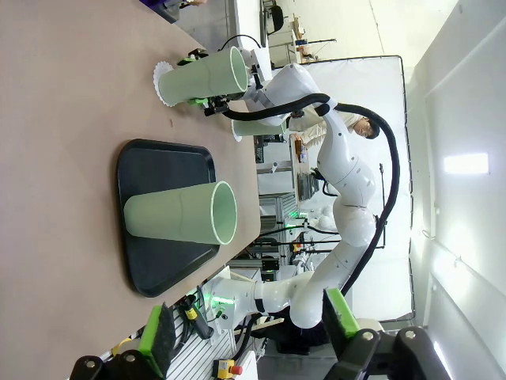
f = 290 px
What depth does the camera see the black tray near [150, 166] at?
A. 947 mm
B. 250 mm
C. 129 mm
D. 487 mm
D
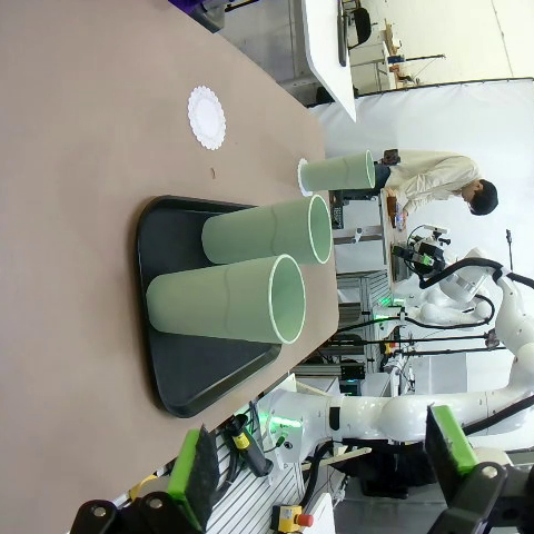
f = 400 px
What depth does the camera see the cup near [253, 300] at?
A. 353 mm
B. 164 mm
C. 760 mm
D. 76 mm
A
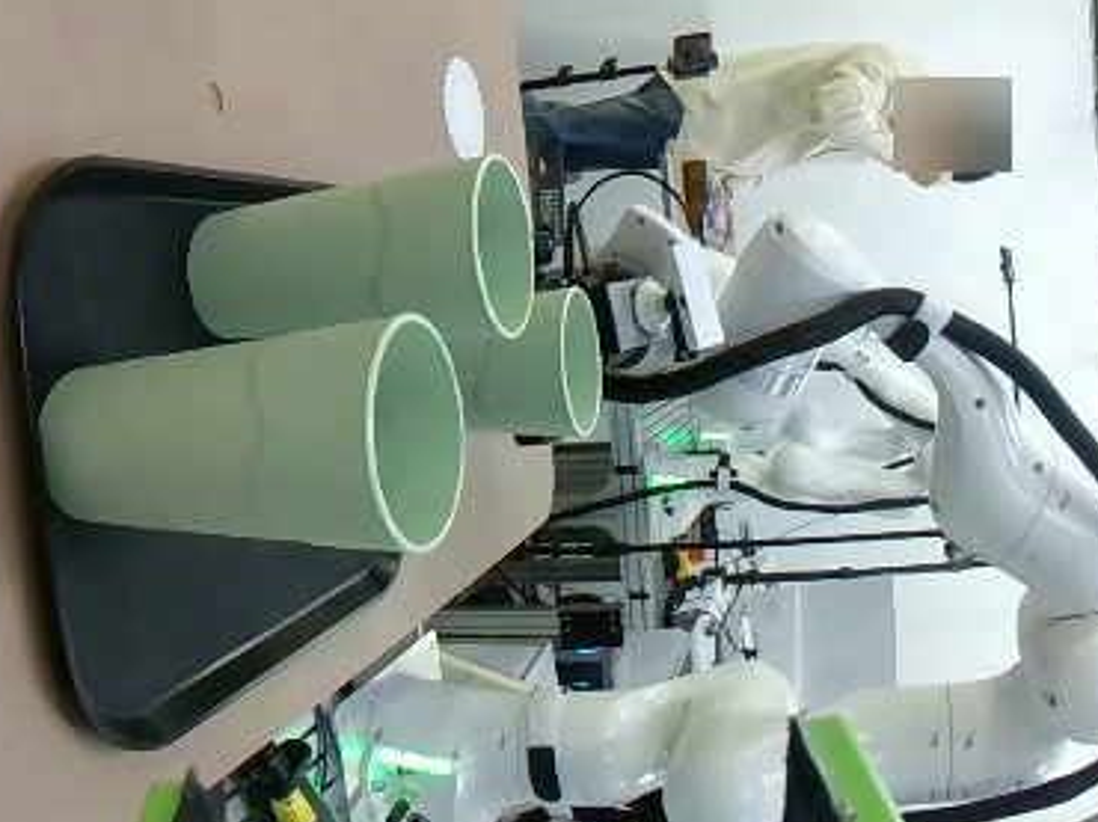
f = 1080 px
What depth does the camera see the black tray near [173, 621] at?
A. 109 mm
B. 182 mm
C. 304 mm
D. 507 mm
D
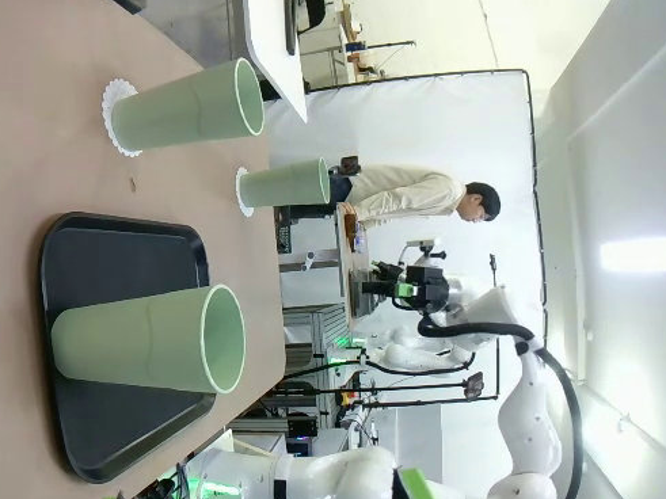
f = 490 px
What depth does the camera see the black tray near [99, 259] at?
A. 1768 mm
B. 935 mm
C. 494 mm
C
